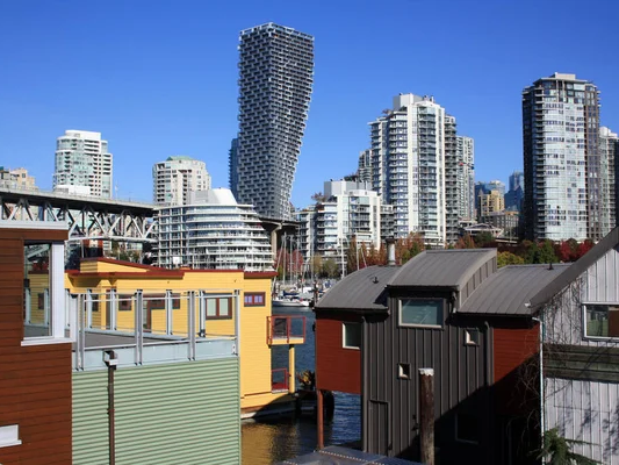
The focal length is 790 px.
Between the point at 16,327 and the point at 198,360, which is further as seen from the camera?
the point at 198,360

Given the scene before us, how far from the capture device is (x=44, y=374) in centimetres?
1452

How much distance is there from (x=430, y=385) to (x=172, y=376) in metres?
7.00

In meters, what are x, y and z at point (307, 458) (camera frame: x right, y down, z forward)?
(-0.04, 4.18, 14.54)

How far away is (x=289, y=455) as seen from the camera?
31412 mm

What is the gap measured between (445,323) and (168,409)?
32.9 ft

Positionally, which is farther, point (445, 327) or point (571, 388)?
point (445, 327)

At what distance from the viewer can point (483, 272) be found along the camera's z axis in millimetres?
24464

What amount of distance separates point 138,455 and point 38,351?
3349 mm

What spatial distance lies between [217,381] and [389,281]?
8.92m

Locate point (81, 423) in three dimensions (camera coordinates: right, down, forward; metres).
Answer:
(-4.45, 3.74, 15.42)

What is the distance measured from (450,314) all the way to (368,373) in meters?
4.11

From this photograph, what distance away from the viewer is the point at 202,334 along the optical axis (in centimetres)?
1906

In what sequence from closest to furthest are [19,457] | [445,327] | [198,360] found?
[19,457] < [198,360] < [445,327]

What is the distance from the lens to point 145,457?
16.4 m

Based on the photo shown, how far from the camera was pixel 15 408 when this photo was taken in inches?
552

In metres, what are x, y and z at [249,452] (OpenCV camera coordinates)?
(-2.45, 8.93, 31.92)

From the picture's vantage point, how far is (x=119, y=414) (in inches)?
633

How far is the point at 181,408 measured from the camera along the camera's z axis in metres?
17.1

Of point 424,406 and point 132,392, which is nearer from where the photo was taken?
point 132,392

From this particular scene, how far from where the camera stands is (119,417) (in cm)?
1609

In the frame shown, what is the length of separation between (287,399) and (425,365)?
15829 mm

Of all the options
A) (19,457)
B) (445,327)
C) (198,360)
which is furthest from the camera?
(445,327)
